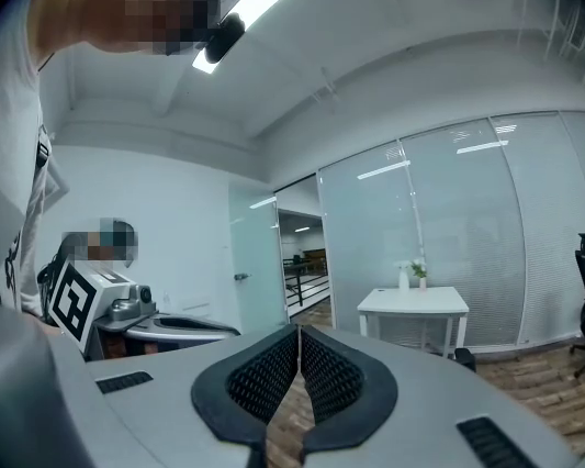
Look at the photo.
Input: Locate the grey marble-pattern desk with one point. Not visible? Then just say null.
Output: null
Input: What's the distance between the desk located at <412, 301> and the spot at <377, 108>? Answer in a sentence. Not visible? Then just say null.
Output: A string stretched from the desk located at <412, 301> to the spot at <377, 108> would measure 2.06 m.
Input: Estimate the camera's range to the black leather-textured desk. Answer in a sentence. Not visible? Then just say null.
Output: null
